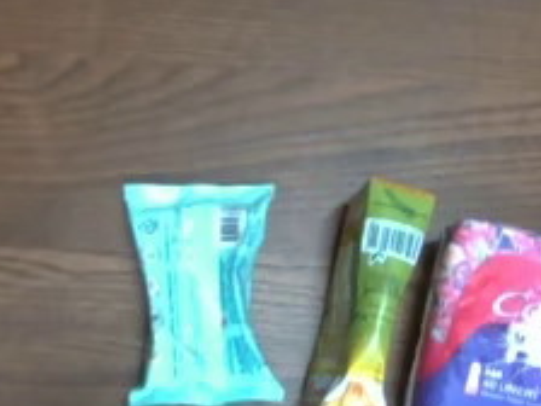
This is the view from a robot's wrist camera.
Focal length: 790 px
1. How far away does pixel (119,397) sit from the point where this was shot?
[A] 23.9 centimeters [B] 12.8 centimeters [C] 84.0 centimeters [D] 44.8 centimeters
[D] 44.8 centimeters
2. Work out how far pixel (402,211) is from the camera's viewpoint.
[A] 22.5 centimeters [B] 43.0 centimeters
[B] 43.0 centimeters
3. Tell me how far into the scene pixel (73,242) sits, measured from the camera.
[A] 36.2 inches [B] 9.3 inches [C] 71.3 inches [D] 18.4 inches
[D] 18.4 inches
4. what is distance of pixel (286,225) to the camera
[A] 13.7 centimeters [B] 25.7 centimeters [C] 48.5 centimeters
[C] 48.5 centimeters
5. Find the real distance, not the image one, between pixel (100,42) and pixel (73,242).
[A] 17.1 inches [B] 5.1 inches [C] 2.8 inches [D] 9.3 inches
[B] 5.1 inches
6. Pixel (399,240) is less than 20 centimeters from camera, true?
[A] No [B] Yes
[A] No
